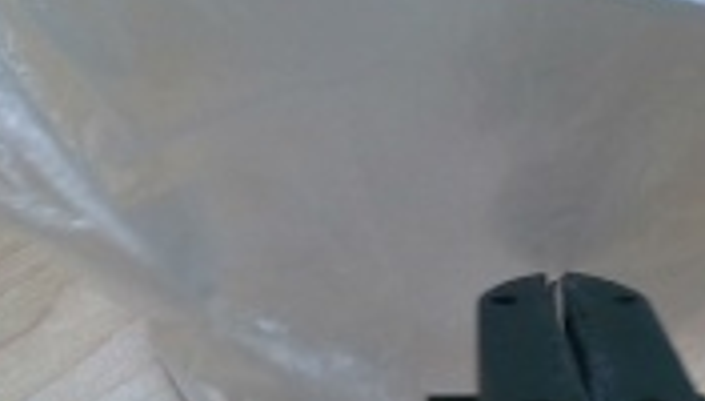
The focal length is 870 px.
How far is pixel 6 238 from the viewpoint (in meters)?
0.235

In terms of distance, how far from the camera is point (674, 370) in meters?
0.082

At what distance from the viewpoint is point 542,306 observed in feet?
0.348

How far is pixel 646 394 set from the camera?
0.256ft

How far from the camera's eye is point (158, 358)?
0.706ft
